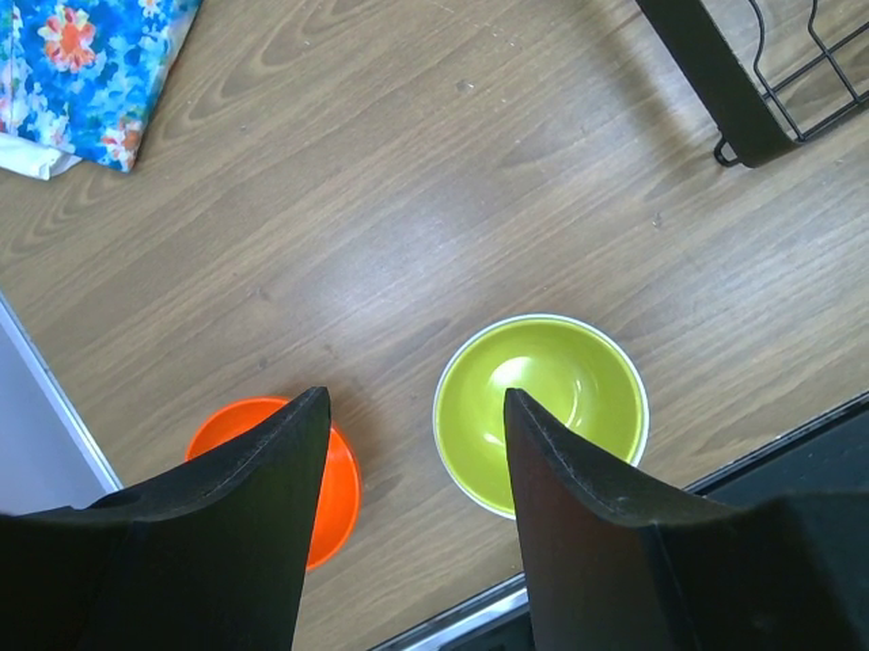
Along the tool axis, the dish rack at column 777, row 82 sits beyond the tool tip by 245 millimetres.
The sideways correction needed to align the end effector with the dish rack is 216 millimetres right.
